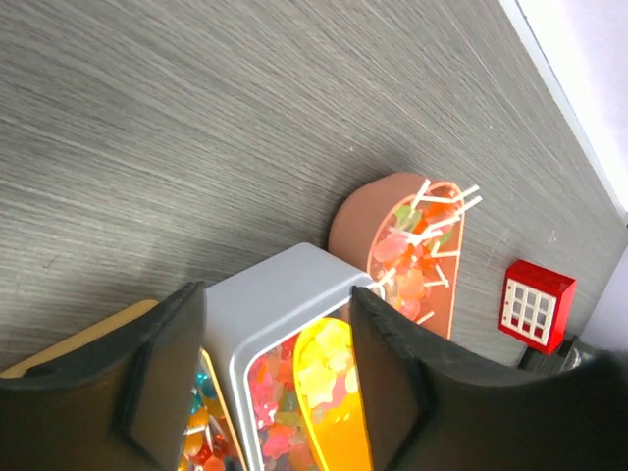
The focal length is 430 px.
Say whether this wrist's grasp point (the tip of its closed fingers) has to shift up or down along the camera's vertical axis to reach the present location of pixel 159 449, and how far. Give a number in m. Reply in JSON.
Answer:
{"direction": "down", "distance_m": 0.028}

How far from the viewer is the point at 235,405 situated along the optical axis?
0.681ft

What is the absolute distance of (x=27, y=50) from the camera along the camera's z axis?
150 mm

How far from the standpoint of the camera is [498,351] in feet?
1.981

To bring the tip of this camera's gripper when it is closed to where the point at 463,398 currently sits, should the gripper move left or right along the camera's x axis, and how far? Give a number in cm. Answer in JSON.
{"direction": "right", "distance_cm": 3.3}

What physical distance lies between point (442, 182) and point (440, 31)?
0.353 ft

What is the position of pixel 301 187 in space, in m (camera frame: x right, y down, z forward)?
(-0.008, -0.029, 0.263)

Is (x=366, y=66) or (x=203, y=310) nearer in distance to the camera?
(x=203, y=310)

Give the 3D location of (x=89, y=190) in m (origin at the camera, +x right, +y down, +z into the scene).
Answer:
(-0.100, -0.020, 0.181)

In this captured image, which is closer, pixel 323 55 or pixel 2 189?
pixel 2 189

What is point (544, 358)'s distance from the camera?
0.659 metres

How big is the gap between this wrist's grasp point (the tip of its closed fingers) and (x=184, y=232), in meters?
0.091

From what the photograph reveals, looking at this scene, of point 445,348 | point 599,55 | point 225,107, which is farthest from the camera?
point 599,55

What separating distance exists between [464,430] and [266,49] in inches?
8.07

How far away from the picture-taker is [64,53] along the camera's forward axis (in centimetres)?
15.8

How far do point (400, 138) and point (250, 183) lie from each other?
12.9 centimetres

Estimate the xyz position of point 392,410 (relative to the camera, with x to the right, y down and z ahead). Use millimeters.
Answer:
(16, 37, 90)

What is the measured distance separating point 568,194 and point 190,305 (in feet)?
1.909

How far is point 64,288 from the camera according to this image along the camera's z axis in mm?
186

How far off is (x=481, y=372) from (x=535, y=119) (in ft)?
1.427

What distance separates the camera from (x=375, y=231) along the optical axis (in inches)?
10.08

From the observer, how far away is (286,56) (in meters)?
0.225

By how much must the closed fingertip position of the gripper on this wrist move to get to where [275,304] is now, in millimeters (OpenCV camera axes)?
(-6, 17, 68)

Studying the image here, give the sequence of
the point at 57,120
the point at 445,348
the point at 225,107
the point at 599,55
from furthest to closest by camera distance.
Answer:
the point at 599,55 > the point at 225,107 > the point at 57,120 > the point at 445,348

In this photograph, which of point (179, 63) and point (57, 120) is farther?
point (179, 63)

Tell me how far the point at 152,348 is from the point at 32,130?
126 millimetres

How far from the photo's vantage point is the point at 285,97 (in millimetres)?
233
